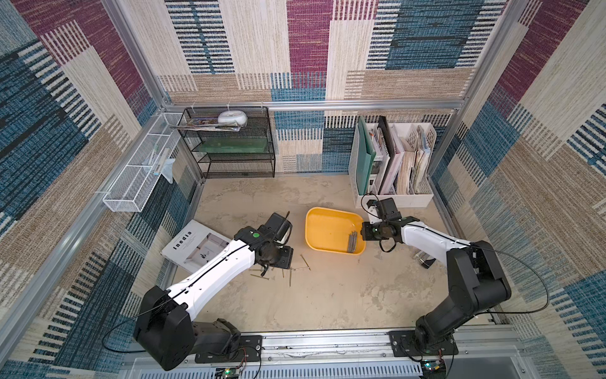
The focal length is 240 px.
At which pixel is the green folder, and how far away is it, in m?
(366, 152), 0.868 m
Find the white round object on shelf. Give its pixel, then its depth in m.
(239, 118), 0.897 m
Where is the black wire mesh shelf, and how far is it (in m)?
(224, 142), 1.072 m
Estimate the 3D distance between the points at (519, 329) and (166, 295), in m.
1.019
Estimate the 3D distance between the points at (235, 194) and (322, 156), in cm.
45.9
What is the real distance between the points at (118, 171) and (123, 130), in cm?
14.3
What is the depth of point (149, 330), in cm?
43.2
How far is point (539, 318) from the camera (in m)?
0.694
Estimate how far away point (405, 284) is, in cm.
88.0
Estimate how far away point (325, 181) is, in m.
1.200
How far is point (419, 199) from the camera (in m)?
1.056
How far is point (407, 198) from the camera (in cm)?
103.9
